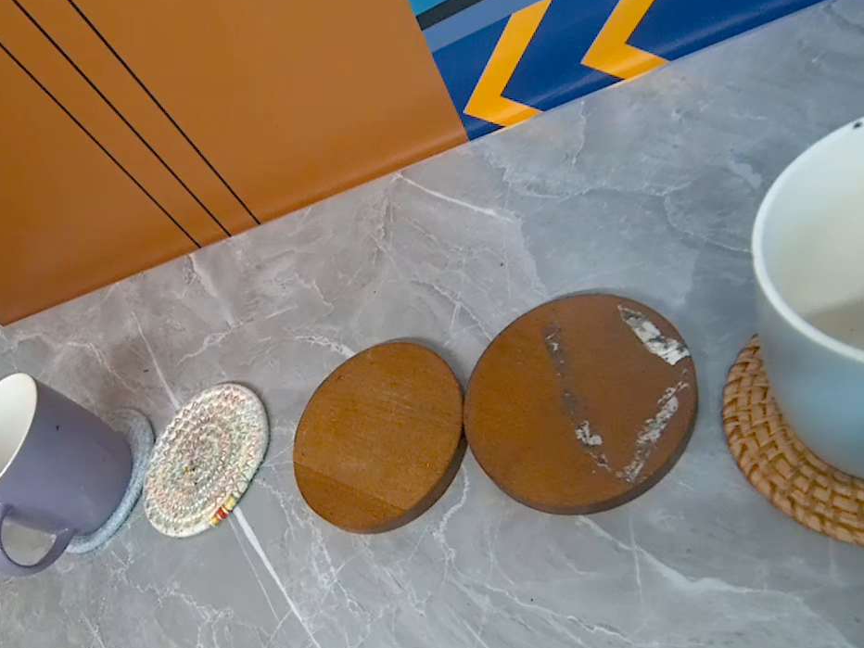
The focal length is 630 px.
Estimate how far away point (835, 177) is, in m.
0.191
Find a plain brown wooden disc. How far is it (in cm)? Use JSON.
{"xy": [379, 436], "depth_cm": 35.1}
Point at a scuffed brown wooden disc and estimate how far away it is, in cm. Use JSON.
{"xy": [578, 403], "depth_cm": 29.9}
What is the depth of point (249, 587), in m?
0.366
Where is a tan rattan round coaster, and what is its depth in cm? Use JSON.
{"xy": [782, 463], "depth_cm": 25.0}
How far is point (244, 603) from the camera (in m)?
0.362
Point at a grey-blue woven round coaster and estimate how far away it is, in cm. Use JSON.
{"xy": [124, 505], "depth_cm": 44.7}
